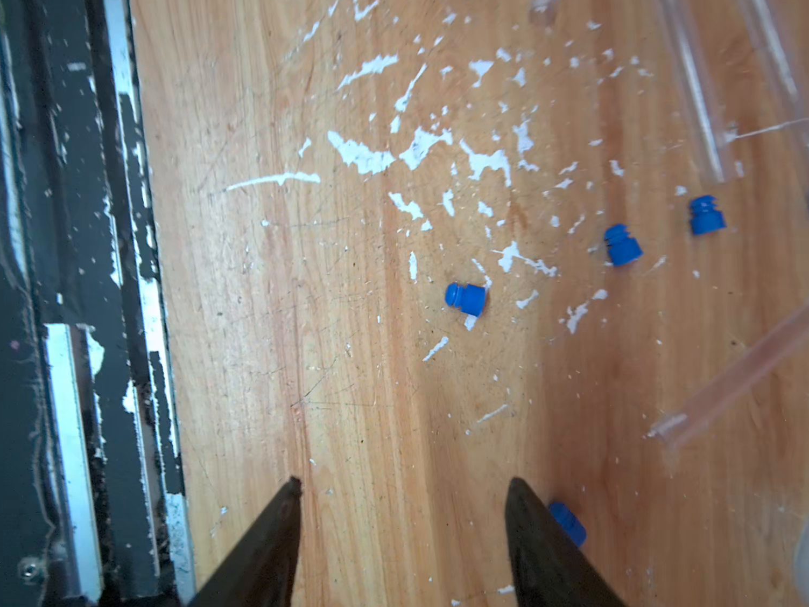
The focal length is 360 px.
Suppose the image is cut in two down the middle and only the left piece is saved. Is the blue stopper at x=622, y=246 in the saved piece?
no
With respect to the blue stopper at x=622, y=246, does a leftward slide of the gripper in the camera image move it toward it or away from it?
away from it
